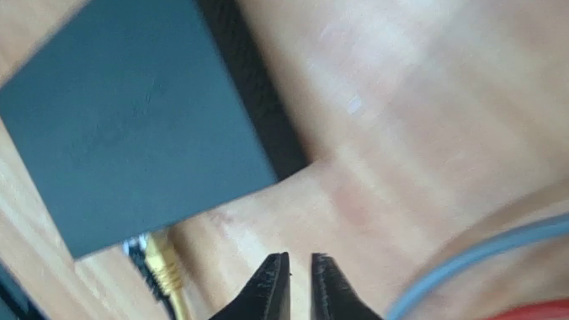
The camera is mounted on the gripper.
[request] I need to line up with the plug at pixel (x=162, y=262). How far sideways?
A) 0.073 m to the left
B) 0.073 m to the right
[reply] A) 0.073 m to the left
[request] the depth at the plug at pixel (x=162, y=262)?
A) 0.070 m
B) 0.290 m
C) 0.142 m
D) 0.034 m
[reply] B) 0.290 m
[request] How much more forward travel do the fingers need to be level with the switch at pixel (x=134, y=105)?
A) 0.104 m
B) 0.040 m
C) 0.064 m
[reply] A) 0.104 m
[request] By how much, and which way, is the switch at pixel (x=134, y=105) off to the side of the gripper?
A) 0.073 m to the right
B) 0.073 m to the left
[reply] B) 0.073 m to the left
